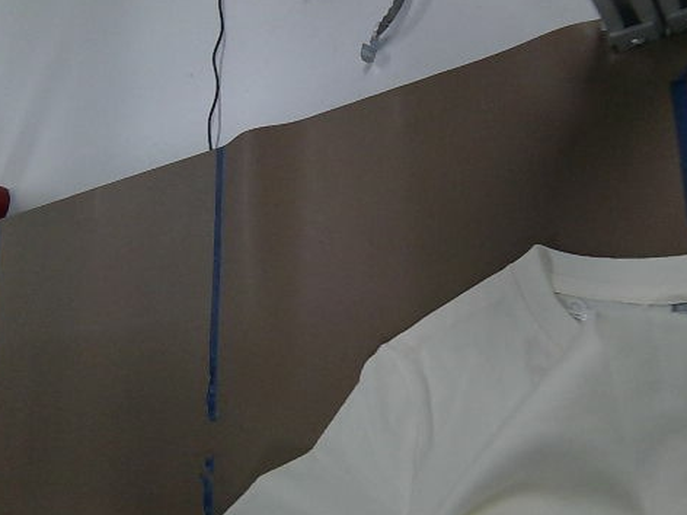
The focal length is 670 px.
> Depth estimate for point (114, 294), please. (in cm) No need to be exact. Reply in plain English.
The image puts point (114, 294) at a depth of 70 centimetres.
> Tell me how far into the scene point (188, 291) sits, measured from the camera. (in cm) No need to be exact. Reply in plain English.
The z-distance from the camera to point (188, 291) is 63 centimetres.
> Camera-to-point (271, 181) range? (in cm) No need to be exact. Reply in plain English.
Point (271, 181) has a depth from the camera of 60 centimetres.
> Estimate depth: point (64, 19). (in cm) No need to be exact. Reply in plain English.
Point (64, 19) lies at roughly 109 centimetres from the camera.
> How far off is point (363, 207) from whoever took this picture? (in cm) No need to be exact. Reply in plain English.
The camera is separated from point (363, 207) by 53 centimetres.
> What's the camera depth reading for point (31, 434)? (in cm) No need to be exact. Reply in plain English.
Measured from the camera, point (31, 434) is 73 centimetres away.
